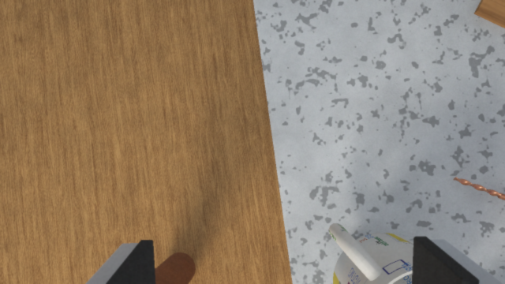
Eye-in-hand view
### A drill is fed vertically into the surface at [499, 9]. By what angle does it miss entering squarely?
0 deg

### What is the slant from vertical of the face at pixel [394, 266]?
1 deg

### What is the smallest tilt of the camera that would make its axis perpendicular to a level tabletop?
5 deg

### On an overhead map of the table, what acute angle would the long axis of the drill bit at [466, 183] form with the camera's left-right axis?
21 deg

